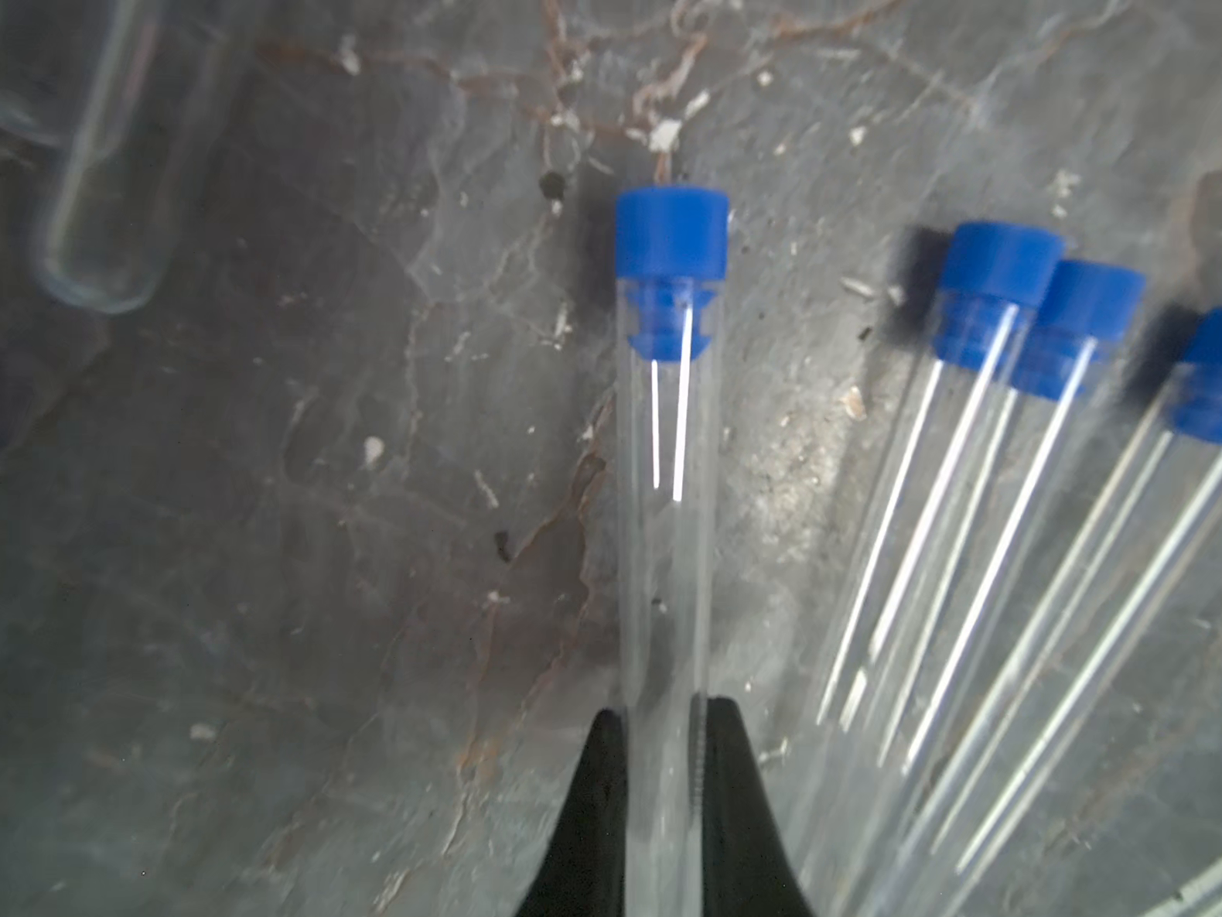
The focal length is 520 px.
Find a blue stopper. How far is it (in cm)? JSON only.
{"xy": [663, 249], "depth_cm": 7.5}
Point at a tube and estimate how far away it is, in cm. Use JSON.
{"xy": [174, 53], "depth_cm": 7.5}
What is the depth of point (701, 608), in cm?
10.4
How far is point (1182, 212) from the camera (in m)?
0.090
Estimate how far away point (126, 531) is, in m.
0.094
